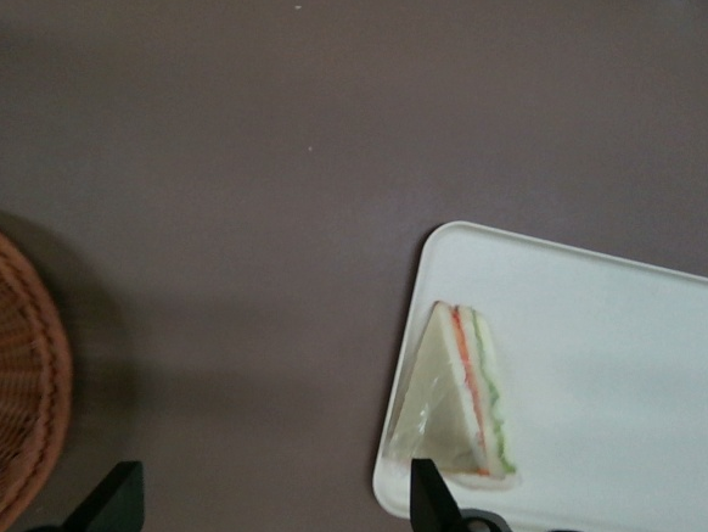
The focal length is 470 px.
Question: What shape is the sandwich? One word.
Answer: Triangular

Question: What's the distance from my viewpoint to the sandwich seen at (462, 395)? Reply in plain English.
Answer: Along the camera's viewing axis, the sandwich seen at (462, 395) is 0.368 m out.

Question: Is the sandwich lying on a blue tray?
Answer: No, the tray under the sandwich is white.

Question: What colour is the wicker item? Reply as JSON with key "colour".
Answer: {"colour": "reddish-brown"}

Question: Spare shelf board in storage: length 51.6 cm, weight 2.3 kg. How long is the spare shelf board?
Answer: The spare shelf board is 51.6 cm long.

